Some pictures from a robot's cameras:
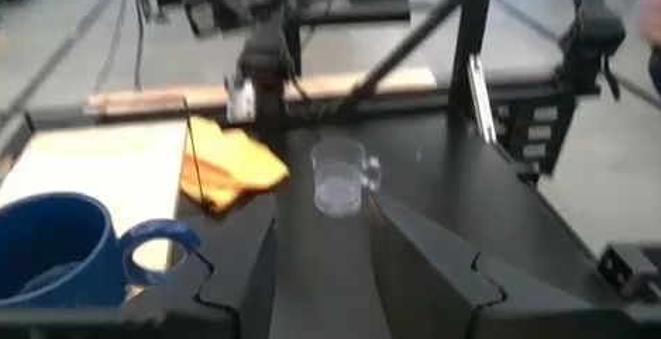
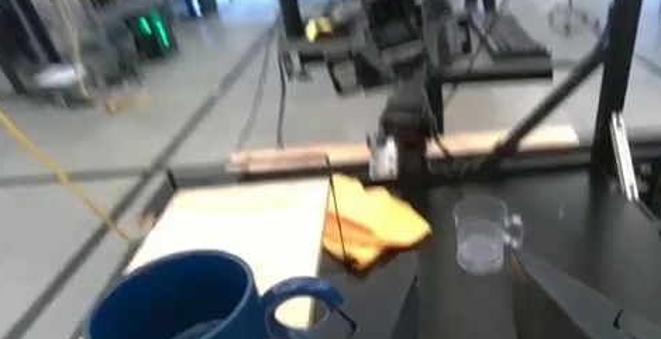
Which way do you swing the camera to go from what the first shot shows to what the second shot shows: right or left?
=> Left
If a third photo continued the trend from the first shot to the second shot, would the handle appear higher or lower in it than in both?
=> Lower
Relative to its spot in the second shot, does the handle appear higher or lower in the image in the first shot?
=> Higher
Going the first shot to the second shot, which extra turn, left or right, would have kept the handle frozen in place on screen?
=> Right
